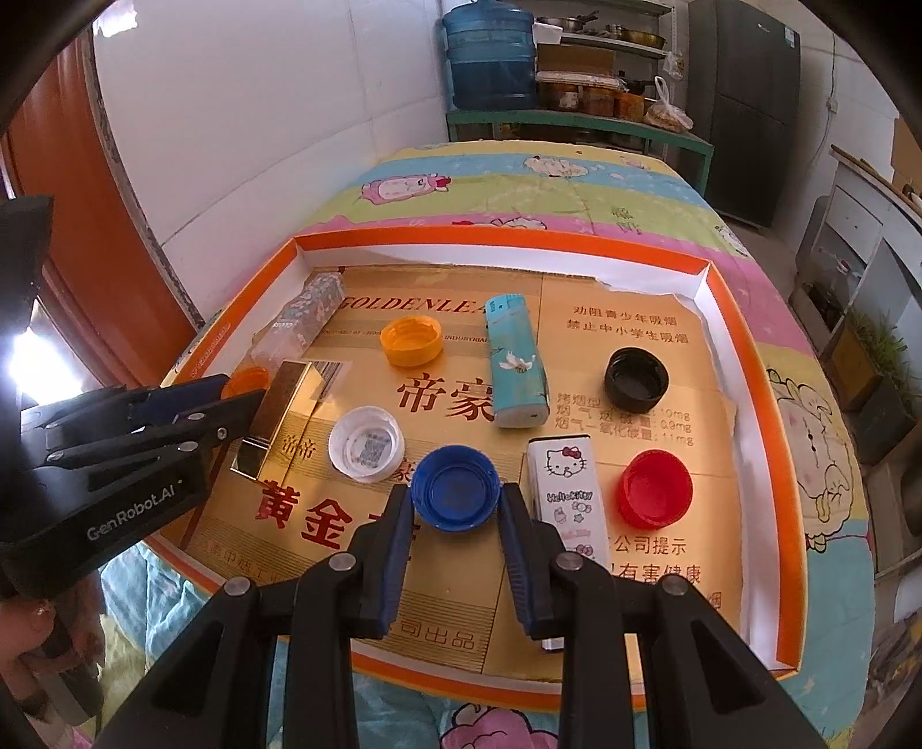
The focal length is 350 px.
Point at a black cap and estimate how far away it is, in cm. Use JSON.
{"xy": [635, 375], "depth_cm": 14.9}
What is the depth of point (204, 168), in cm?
20.6
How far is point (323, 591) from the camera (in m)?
0.067
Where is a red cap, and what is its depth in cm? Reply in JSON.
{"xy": [654, 487], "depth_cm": 12.0}
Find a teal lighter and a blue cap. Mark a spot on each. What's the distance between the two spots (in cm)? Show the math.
Teal lighter: at (520, 381), depth ≈ 14.3 cm
Blue cap: at (456, 482), depth ≈ 12.4 cm
Offset across the image ≈ 4.6 cm
Depth offset = 14.3 - 12.4 = 1.9 cm
Total distance = √(offset across the image² + depth offset²) = √(4.6² + 1.9²) = 5.0 cm
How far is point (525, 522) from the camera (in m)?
0.096
